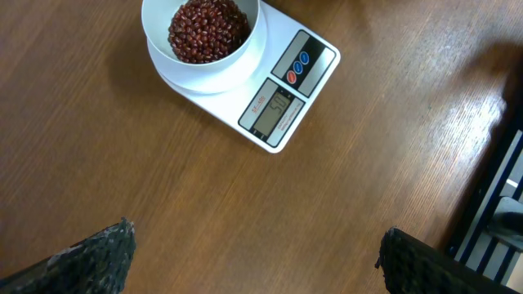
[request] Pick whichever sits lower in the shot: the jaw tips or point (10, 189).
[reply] the jaw tips
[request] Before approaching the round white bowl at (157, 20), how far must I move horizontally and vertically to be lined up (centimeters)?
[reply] 11.2 to the left, 7.1 up
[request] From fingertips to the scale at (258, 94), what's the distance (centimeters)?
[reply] 24.4
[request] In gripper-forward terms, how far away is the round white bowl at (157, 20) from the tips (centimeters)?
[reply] 24.3
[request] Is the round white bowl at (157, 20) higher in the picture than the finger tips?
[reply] yes
